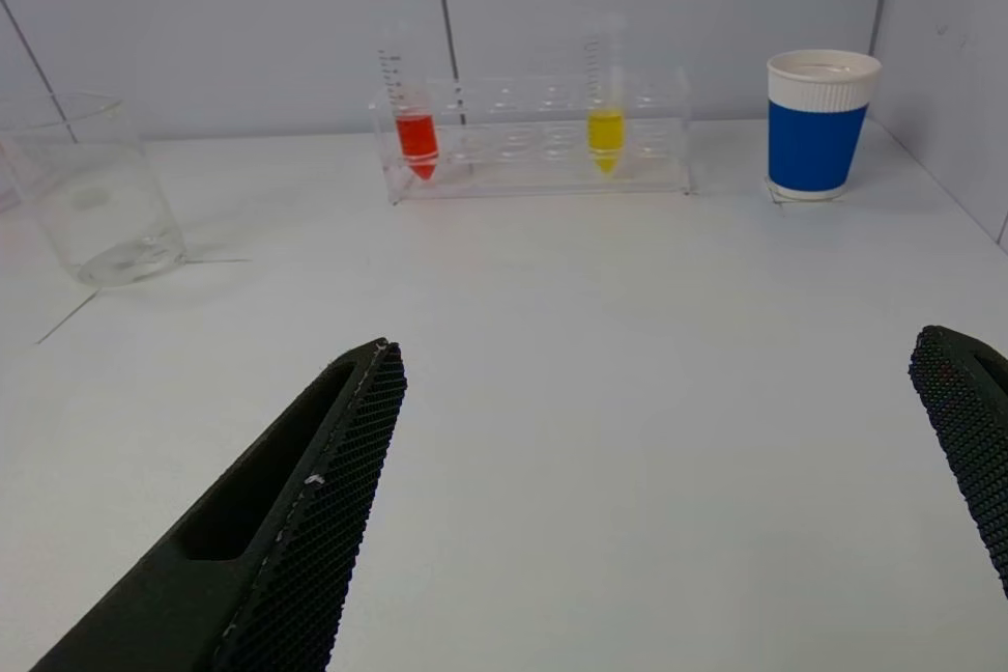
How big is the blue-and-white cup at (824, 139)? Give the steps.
Real span ≈ 10.7 cm
Edge pixels: (824, 50), (824, 198)
Span in the image = 198 − 50 = 148 px
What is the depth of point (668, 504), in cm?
28.2
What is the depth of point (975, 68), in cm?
46.3
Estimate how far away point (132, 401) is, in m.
0.348
